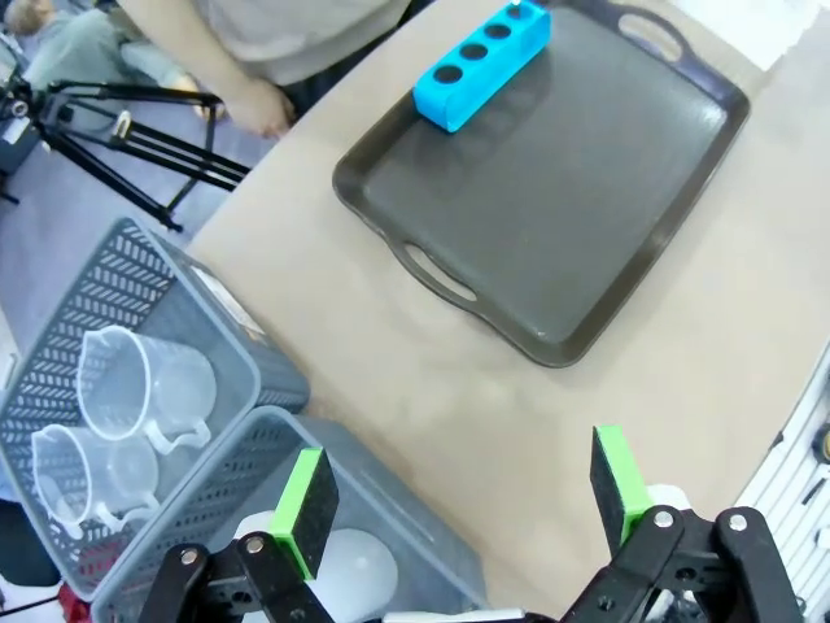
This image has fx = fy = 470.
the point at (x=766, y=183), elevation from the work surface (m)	0.000
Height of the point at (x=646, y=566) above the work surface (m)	0.330
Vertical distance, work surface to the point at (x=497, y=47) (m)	0.063
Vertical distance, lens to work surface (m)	0.419
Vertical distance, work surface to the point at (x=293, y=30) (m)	0.021
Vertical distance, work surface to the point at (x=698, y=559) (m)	0.325
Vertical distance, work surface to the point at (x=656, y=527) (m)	0.321
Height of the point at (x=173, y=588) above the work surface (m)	0.339
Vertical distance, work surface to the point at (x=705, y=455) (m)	0.000
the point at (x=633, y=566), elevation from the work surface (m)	0.330
